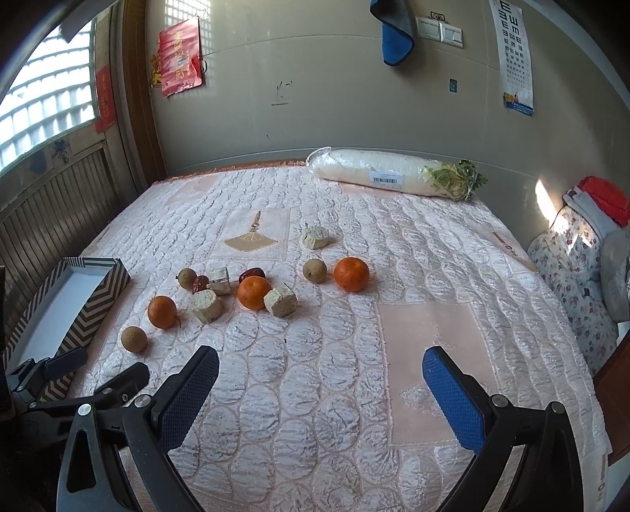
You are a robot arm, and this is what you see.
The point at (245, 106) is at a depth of 60 cm.
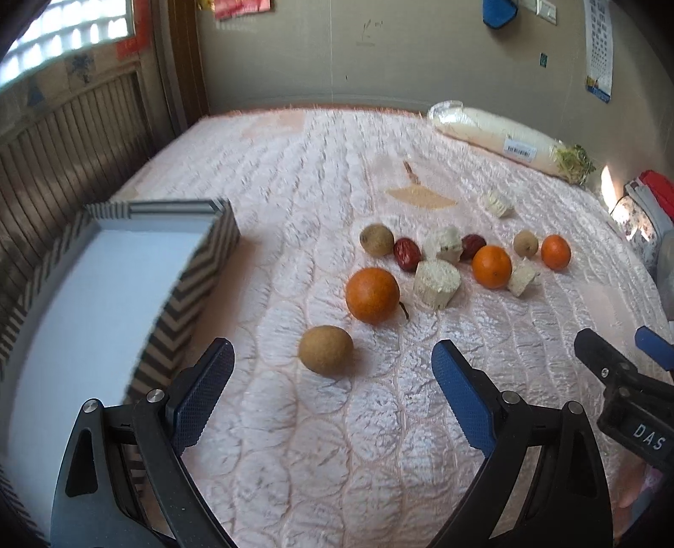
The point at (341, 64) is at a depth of 53 cm.
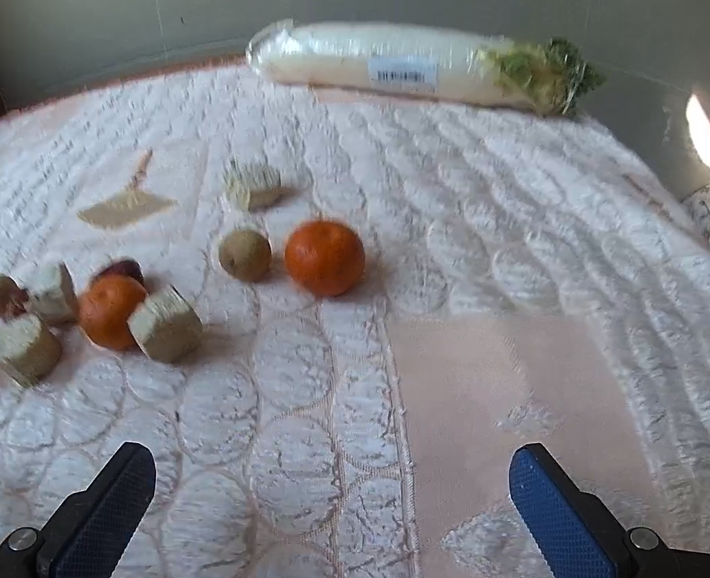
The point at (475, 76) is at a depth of 33 cm.
